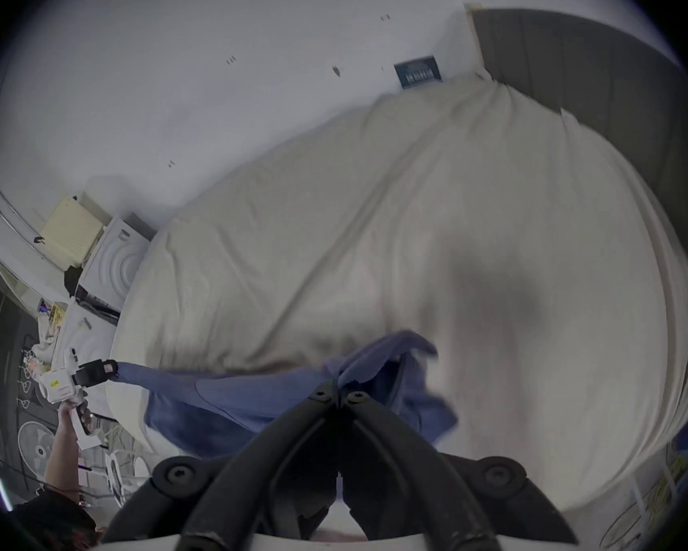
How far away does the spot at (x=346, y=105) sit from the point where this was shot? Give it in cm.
81.7 centimetres
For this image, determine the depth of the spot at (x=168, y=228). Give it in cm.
101.0 centimetres
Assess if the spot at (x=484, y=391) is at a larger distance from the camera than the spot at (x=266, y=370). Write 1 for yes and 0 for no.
0
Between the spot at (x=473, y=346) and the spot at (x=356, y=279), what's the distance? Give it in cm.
17.8 centimetres
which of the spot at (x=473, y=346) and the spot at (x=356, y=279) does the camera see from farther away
the spot at (x=356, y=279)
